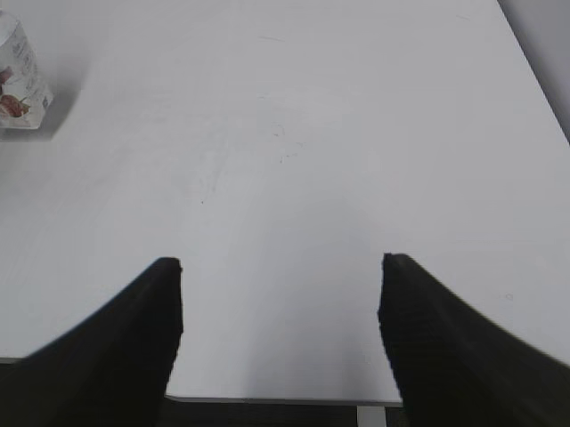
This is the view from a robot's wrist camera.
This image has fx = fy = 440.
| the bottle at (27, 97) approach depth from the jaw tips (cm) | 31.5 |
